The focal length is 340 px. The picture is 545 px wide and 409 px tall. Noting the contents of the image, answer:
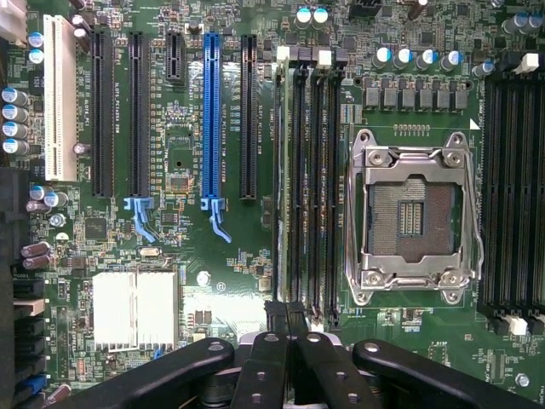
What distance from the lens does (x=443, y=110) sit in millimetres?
196

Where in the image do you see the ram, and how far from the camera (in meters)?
(283, 187), 0.193 meters

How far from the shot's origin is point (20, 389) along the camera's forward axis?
0.588 ft

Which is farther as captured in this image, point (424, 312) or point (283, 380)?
point (424, 312)

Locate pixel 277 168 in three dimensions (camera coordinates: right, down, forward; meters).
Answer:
(0.003, -0.023, 0.193)

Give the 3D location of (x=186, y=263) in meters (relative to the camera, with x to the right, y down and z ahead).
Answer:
(-0.049, 0.032, 0.195)

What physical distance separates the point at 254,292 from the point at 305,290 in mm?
30

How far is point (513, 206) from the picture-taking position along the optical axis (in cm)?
19.9

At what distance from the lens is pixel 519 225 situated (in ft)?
0.65

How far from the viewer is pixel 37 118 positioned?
0.616 ft

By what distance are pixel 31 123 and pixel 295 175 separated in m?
0.15

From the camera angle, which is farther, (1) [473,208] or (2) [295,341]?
(1) [473,208]

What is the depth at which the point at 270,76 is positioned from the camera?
0.632ft

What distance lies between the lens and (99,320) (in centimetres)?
18.4

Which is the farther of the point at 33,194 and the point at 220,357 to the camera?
the point at 33,194

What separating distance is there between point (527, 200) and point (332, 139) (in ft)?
0.41

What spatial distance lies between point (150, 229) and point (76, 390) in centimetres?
10.5

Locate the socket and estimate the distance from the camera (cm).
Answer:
(415, 217), 19.7 cm

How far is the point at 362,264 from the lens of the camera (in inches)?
7.67
